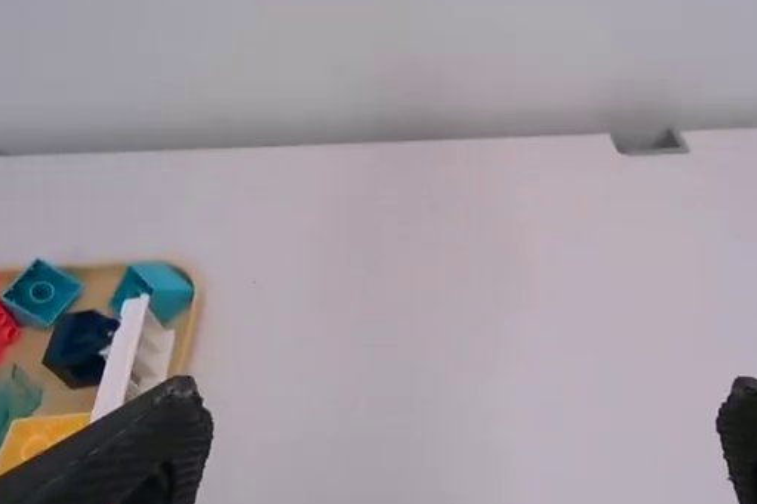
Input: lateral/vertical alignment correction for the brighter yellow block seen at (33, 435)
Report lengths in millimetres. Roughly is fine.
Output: left: 218 mm / down: 164 mm
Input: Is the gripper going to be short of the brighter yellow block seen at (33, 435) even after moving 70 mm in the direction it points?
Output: yes
